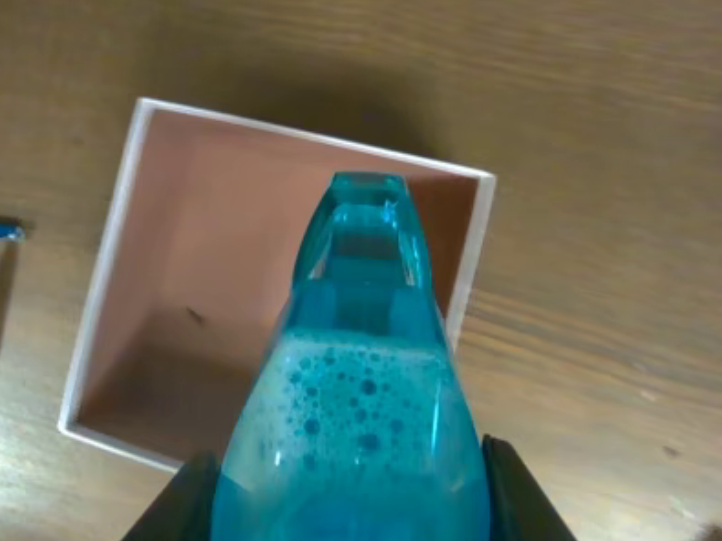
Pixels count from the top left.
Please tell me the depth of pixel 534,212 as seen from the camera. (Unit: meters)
0.392 meters.
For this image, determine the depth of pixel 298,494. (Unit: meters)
Pixel 298,494 sits about 0.067 meters away.
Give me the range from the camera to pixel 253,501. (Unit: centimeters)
Pixel 253,501 sits about 6.8 centimeters away.
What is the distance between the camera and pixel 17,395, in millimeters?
413 millimeters.
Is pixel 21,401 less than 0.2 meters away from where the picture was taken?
Nope.
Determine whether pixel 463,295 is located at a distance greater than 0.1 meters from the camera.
Yep.
